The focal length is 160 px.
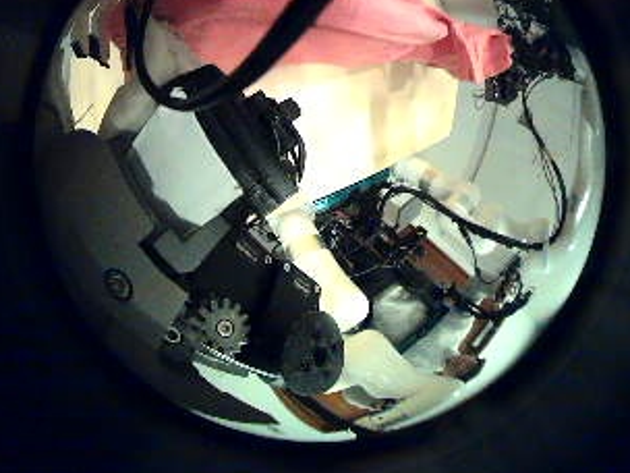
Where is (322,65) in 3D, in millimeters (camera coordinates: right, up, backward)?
(11, 264, -146)

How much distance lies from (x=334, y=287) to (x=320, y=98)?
0.350 m

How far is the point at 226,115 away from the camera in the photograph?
0.054 meters

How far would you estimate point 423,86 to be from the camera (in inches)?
9.45

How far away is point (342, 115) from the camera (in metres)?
0.239

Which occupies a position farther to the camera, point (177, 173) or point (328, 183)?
point (328, 183)

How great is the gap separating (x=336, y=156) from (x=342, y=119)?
0.286ft

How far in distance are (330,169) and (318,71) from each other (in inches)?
8.42

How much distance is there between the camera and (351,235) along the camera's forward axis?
875 mm

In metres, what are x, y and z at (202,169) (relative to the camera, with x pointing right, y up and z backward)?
(-0.202, 0.094, -0.225)

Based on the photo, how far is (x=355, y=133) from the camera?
28.6cm

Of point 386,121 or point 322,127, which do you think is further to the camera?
point 386,121

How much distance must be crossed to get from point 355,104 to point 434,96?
359mm

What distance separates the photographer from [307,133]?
24.6cm

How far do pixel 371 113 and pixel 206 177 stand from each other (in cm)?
37.5

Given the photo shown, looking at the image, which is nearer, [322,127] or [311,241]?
[322,127]

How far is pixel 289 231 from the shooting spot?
37.5 cm

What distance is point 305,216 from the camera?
1.329 ft

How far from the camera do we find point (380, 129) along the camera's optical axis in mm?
303

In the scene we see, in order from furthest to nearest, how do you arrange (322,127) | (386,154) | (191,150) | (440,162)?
1. (440,162)
2. (386,154)
3. (322,127)
4. (191,150)

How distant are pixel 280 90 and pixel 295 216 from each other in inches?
11.09

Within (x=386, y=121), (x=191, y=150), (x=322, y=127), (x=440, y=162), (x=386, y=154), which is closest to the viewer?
(x=191, y=150)

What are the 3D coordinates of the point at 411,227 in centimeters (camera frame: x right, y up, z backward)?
(104.1, 1.5, -162.9)
